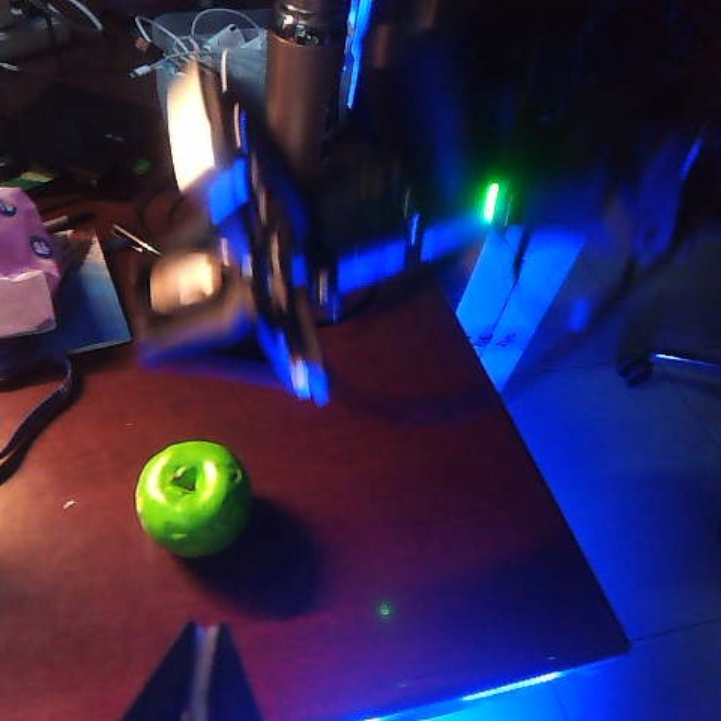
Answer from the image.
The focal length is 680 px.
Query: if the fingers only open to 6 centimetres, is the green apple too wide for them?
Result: Yep
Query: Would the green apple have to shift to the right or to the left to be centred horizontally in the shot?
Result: Right
